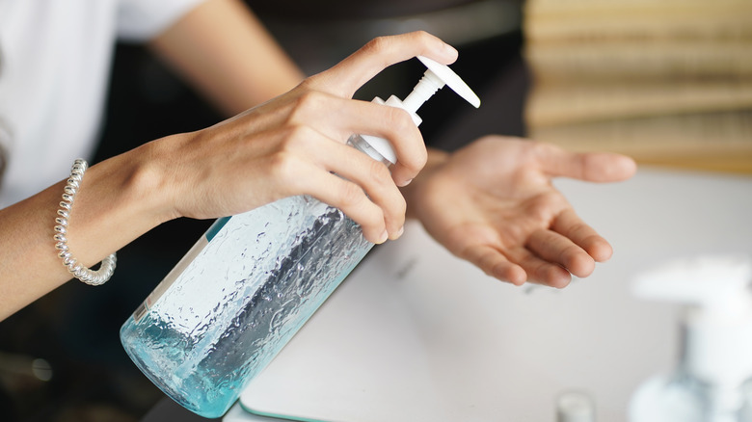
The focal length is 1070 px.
Operator: The bracelet coil at [63, 233] and the pump nozzle at [420, 97]: distance? Report lengths in millimeters. Just the number.
Robot: 179
Operator: How far off is the spot at [237, 308] from the pump bottle at [254, 282]? Report lengths in millimeters. Just the number.
Robot: 15
Operator: What's the 3D distance the spot at [452, 187] to the spot at [164, 171]? Report lengths in millimeters. Just the number.
Robot: 224
Operator: Who is nearer to the camera, the spot at [452, 187] or the pump bottle at [254, 282]?
Robot: pump bottle at [254, 282]
Operator: How far away does the bracelet coil sit from the point where this was shot? Report lengths in millimeters. Just the number.
Robot: 501
